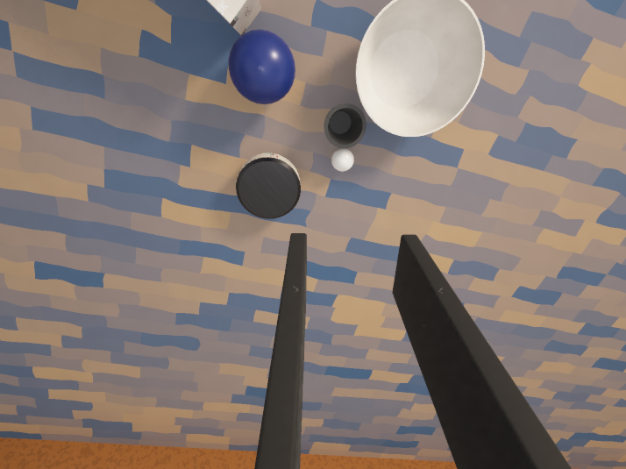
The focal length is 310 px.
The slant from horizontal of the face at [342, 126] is 1°.
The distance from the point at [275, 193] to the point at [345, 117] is 13.3cm.
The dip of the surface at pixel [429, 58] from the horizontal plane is 0°.
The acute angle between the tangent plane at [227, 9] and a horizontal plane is 0°.
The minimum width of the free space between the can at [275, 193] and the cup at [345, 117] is 5.9cm.
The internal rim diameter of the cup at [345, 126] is 4.2cm.
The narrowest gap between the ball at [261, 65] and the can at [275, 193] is 6.2cm.
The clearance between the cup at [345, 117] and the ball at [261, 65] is 5.0cm.
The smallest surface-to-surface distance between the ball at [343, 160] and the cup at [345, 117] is 1.0cm.
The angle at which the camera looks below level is 63°.
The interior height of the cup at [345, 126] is 3.7cm.
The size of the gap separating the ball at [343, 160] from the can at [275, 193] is 4.8cm.
